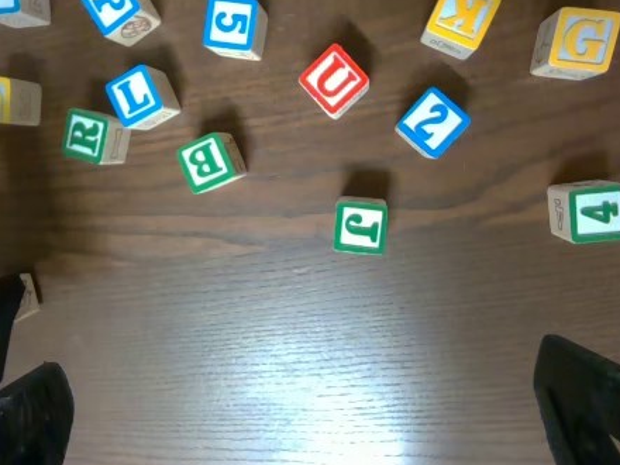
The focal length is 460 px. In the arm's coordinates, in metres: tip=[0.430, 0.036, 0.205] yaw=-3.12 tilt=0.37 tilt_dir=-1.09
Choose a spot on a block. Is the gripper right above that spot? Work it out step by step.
Block: pixel (578, 33)
Going straight down, the gripper lands at: (340, 249)
Error right in the image ≈ 0.123 m
Error up in the image ≈ 0.118 m
Image right, in the arm's axes = (cos(yaw), sin(yaw)) = (cos(-3.12), sin(-3.12)) = (-1.000, -0.022)
Image up, in the arm's axes = (-sin(yaw), cos(yaw)) = (0.022, -1.000)
Move = error right · image right + error up · image up = 0.123 · (-1.000, -0.022) + 0.118 · (0.022, -1.000) = (-0.120, -0.121) m
Goal = tip + move = (0.430, 0.036) + (-0.120, -0.121) = (0.310, -0.085) m
Length of the move = √((-0.120)² + (-0.121)²) = 0.170 m
Lined up (within 0.02 m)? 0.170 ≥ 0.02, so no
